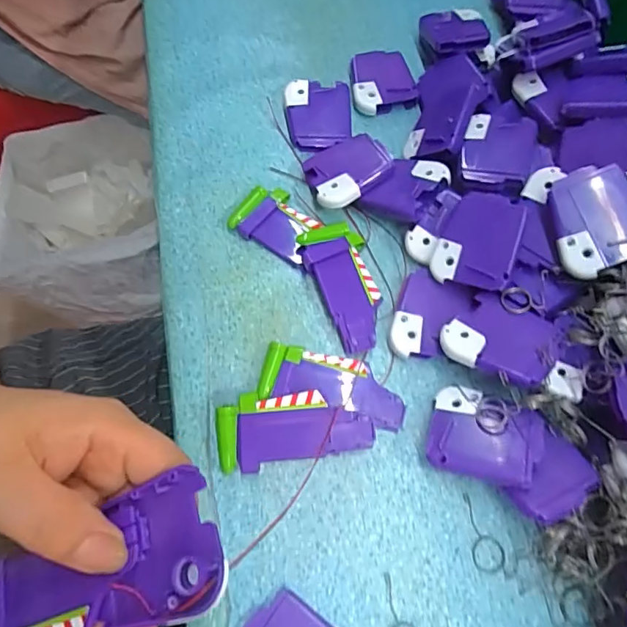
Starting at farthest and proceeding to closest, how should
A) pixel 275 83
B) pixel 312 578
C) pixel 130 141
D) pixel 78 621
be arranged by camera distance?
pixel 130 141 > pixel 275 83 > pixel 312 578 > pixel 78 621

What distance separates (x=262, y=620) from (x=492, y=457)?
0.149 meters

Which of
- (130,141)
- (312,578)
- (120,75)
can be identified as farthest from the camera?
(130,141)

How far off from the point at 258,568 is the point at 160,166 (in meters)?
0.282

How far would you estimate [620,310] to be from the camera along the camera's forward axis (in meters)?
0.266

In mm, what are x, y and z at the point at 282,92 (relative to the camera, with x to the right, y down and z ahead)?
(-24, -177, 391)

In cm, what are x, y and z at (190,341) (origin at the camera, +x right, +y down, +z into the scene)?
(-7.9, 1.7, 33.0)

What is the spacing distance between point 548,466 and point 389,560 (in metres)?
0.101

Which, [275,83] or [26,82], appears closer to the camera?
[275,83]

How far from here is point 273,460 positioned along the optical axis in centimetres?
30.0

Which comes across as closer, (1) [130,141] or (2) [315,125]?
(2) [315,125]

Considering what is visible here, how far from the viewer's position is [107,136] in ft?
2.750

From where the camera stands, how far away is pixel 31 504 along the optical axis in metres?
0.198

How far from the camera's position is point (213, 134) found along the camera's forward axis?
390 mm

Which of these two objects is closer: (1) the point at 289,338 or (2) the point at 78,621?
(2) the point at 78,621

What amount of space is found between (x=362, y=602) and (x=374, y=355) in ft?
0.448

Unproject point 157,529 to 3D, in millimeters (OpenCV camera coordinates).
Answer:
(-63, 88, 215)

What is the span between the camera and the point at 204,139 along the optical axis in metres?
0.389

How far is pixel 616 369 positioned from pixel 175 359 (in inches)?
10.03

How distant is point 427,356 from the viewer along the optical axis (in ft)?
1.041

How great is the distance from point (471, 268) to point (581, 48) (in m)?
0.177

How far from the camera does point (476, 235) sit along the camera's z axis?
1.030 feet

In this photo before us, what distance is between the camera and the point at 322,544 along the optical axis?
289mm
